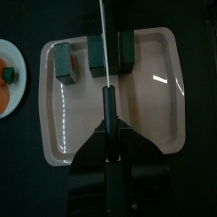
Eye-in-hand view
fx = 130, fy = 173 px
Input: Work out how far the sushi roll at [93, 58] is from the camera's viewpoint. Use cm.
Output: 17.0 centimeters
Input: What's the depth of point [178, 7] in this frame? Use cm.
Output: 20.3 centimeters
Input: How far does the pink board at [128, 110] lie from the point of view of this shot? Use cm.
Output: 20.1 centimeters
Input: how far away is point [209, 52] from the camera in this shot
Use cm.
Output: 19.9 centimeters
